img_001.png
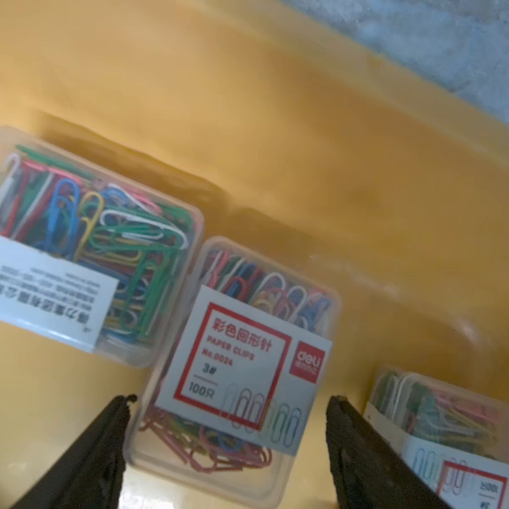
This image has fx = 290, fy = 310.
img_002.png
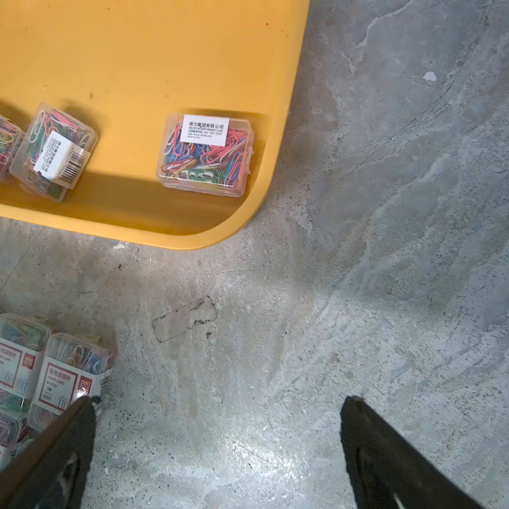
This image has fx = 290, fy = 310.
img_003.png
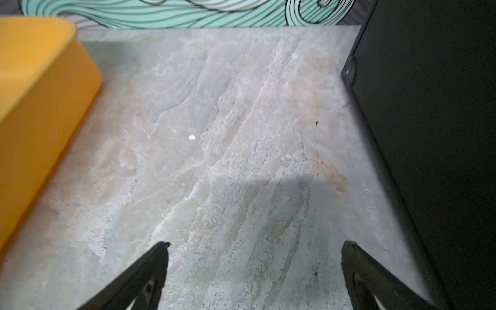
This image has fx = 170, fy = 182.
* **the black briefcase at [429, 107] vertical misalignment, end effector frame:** up: 57 mm
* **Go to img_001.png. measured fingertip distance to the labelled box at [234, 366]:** 19 mm
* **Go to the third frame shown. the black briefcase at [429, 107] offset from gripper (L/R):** right: 139 mm
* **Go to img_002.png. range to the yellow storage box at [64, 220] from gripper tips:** 145 mm
